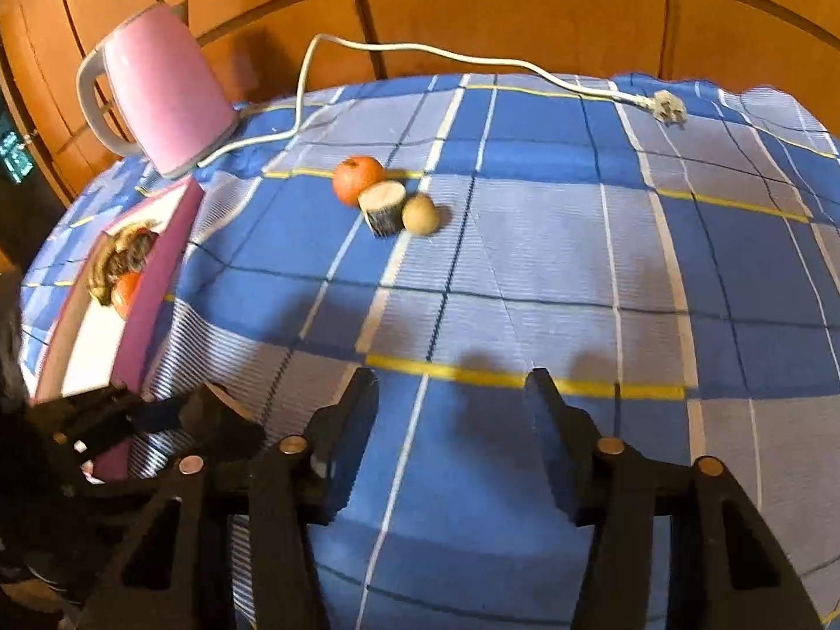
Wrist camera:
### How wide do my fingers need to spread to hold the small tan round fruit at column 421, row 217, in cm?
approximately 2.2cm

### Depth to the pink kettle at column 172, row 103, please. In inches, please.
approximately 11.5in

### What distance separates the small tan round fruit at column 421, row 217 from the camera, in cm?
approximately 21.4cm

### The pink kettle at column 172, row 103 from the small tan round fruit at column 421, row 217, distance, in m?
approximately 0.371m

